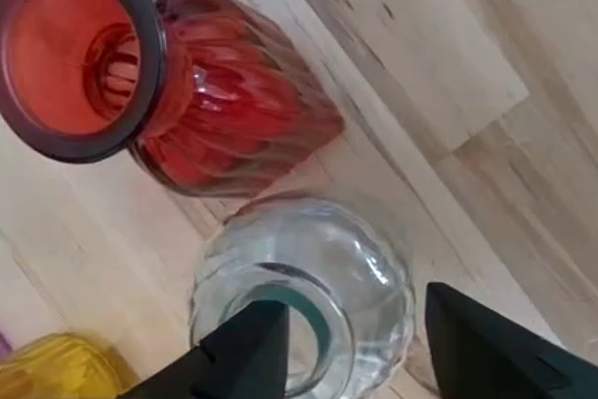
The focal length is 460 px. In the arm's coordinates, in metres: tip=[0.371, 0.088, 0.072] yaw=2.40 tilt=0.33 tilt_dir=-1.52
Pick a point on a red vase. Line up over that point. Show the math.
Red vase: pixel (158, 104)
Spot straight below the gripper: (361, 304)
Error right in the image ≈ -0.035 m
Error up in the image ≈ 0.044 m
Image right, in the arm's axes = (cos(yaw), sin(yaw)) = (cos(2.40), sin(2.40)) = (-0.737, 0.675)
Image up, in the arm's axes = (-sin(yaw), cos(yaw)) = (-0.675, -0.737)
Move = error right × image right + error up × image up = -0.035 × (-0.737, 0.675) + 0.044 × (-0.675, -0.737) = (-0.004, -0.056) m
Target = tip + move = (0.371, 0.088) + (-0.004, -0.056) = (0.367, 0.032) m
Distance to move = √((-0.004)² + (-0.056)²) = 0.056 m
Lined up before moving (within 0.02 m)? 0.056 ≥ 0.02, so no
